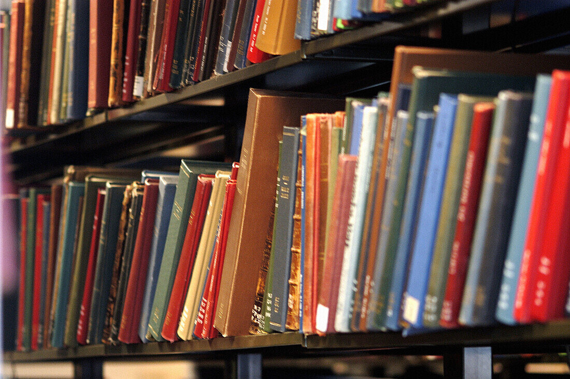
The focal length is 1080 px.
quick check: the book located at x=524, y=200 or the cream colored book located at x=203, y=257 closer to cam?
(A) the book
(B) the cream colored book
A
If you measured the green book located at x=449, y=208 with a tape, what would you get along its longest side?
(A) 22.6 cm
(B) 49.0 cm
A
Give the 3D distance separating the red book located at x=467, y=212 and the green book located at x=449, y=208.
1.9 cm.
